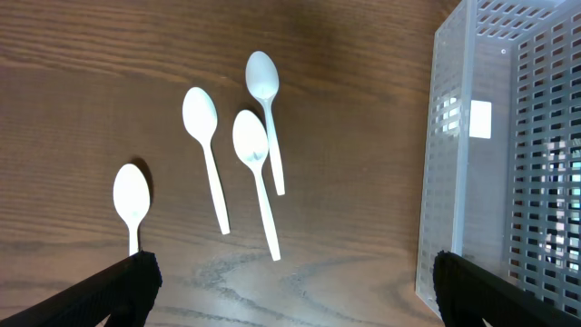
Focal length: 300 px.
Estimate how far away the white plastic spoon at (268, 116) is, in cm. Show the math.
Physical span ≈ 16.6 cm
Opposite edges: (256, 52), (284, 193)
Span in the image = sqrt((284 - 256)^2 + (193 - 52)^2) = 144 px
Distance = focal length * physical span / span in the image = 300 * 16.6 / 144 = 34.6 cm
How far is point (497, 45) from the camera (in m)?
0.36
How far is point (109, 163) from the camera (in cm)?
32.4
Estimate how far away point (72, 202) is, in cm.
31.8
